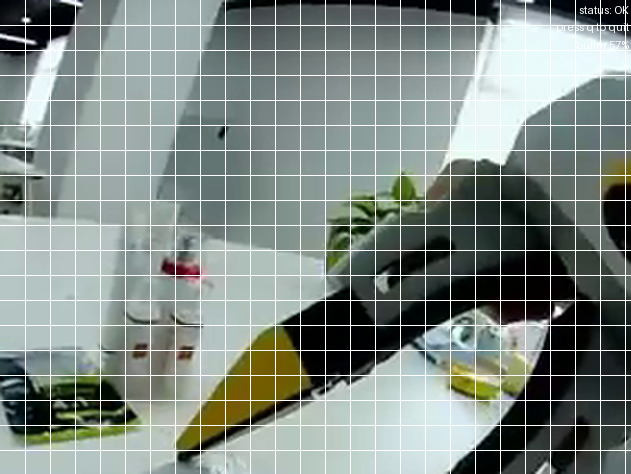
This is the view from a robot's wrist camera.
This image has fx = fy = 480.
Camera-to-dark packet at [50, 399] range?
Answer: About 13.7 inches.
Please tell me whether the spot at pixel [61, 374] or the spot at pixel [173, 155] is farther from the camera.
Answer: That would be the spot at pixel [173, 155].
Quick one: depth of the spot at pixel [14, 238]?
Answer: Roughly 32.3 inches.
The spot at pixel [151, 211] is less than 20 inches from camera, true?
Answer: Yes
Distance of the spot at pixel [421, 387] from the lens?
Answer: Looks like 31.2 inches.
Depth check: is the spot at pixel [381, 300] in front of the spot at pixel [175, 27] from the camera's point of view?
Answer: Yes
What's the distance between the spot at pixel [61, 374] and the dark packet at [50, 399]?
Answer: Looks like 2.0 inches.
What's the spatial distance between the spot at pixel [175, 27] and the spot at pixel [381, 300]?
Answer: 121.0 inches
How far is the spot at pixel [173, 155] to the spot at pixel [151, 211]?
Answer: Around 142.1 inches, point to point.
